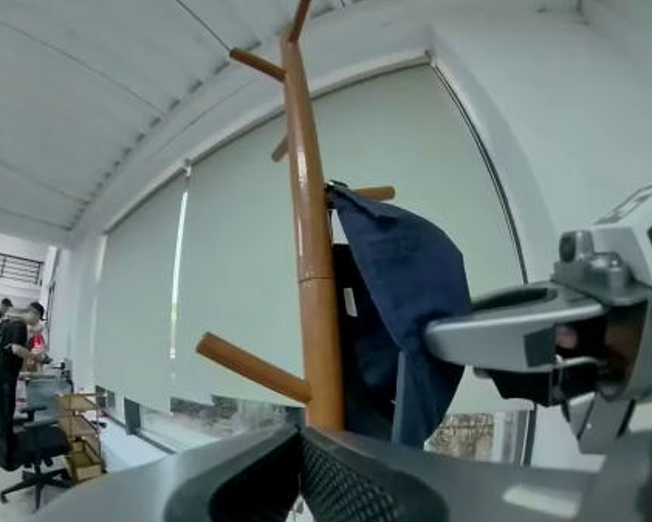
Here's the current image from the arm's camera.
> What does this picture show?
A wooden coat stand with a dark blue fabric item hanging on it, seen past robot gripper parts, with large pale window blinds behind and a person and an office chair off to the left.
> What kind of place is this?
An indoor office or workspace
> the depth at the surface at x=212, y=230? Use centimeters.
130.0
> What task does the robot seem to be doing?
Handling a fabric item on a coat stand
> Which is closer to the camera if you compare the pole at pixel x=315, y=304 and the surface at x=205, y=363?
pole at pixel x=315, y=304
